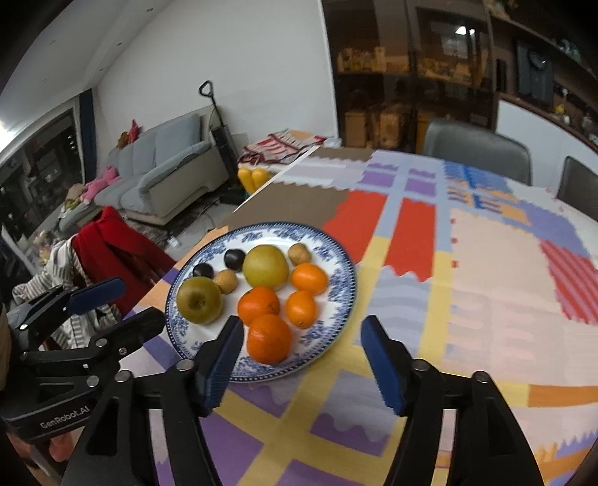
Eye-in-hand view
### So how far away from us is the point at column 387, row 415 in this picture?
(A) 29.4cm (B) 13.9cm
B

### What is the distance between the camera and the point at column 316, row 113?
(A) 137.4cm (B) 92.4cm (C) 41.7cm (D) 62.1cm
A

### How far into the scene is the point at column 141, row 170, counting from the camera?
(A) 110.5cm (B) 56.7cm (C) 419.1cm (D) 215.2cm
D

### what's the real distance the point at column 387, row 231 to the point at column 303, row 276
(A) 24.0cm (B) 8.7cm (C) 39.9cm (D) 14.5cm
D

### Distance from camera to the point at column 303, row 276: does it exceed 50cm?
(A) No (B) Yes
A

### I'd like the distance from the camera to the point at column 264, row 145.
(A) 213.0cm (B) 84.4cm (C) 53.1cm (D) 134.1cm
D

